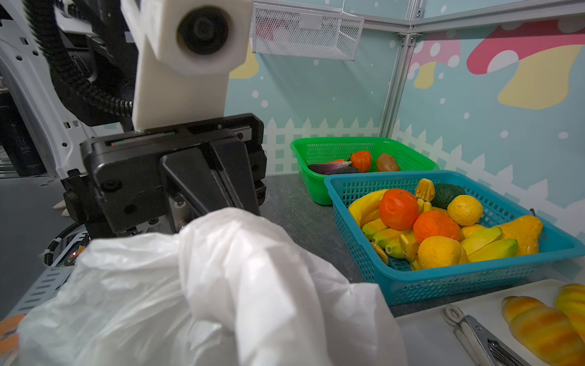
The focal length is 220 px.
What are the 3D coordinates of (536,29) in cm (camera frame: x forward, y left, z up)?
(41.5, -46.2, 27.2)

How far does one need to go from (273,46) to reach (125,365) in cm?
54.8

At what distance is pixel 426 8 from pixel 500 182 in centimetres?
50.0

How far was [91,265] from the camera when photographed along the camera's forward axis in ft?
0.231

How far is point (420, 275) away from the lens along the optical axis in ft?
0.899

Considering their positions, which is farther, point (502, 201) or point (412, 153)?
point (412, 153)

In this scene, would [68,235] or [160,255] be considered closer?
[160,255]

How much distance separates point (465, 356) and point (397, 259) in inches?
6.20

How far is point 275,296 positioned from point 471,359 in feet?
1.260

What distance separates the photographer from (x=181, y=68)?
0.290 ft

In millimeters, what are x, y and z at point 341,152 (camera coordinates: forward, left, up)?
(753, -166, 97)

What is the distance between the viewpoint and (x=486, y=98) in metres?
0.503

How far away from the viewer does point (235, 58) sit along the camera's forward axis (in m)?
0.099

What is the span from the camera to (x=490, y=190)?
0.470m

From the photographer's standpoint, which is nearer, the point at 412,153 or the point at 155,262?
the point at 155,262

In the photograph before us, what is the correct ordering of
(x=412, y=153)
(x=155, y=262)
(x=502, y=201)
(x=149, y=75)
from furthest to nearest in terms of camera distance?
(x=412, y=153)
(x=502, y=201)
(x=149, y=75)
(x=155, y=262)

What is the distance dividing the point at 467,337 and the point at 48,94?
638mm

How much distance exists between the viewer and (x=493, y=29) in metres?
0.482

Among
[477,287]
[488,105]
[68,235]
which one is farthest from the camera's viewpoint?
[488,105]

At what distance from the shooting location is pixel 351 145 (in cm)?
75.3

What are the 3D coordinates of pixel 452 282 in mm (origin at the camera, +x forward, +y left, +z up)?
(329, -237, -137)

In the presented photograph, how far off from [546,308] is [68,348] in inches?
19.56

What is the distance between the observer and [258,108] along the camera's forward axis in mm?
680
